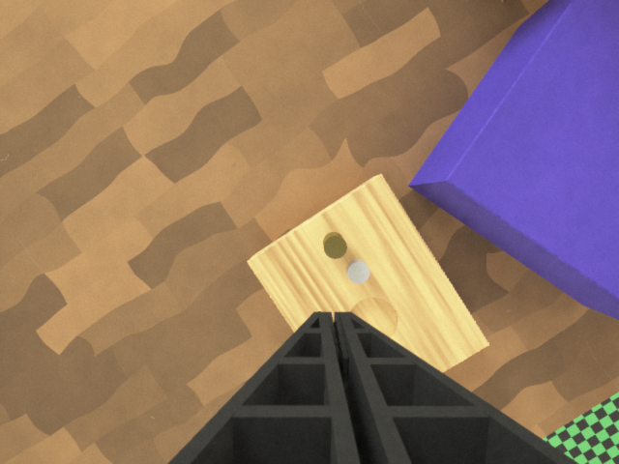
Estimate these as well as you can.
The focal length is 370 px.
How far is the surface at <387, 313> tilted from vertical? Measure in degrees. 90
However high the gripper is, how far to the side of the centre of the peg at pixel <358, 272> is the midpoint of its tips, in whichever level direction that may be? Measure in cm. 1.8
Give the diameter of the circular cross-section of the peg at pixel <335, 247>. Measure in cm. 1.2
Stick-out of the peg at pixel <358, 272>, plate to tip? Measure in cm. 1.0
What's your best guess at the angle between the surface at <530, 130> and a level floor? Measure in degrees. 0
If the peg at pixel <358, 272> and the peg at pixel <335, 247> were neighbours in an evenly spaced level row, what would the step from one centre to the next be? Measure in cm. 2.1
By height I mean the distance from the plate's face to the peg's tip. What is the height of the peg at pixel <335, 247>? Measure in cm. 2.2
